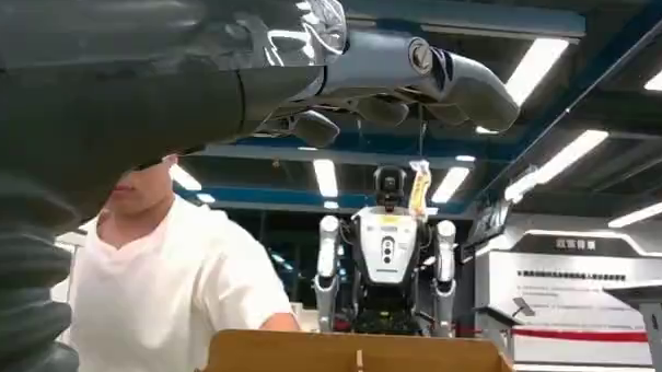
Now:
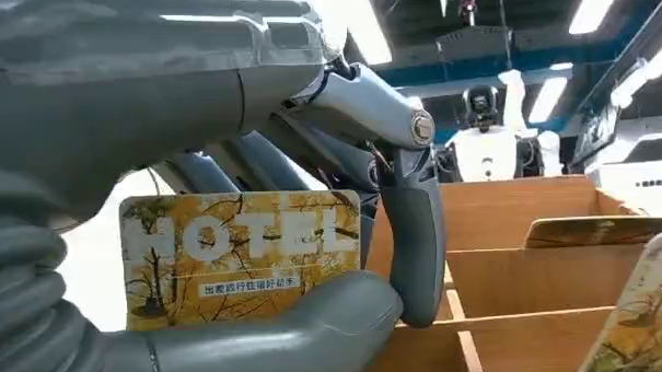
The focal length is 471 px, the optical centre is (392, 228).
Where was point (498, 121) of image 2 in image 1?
[403, 203]
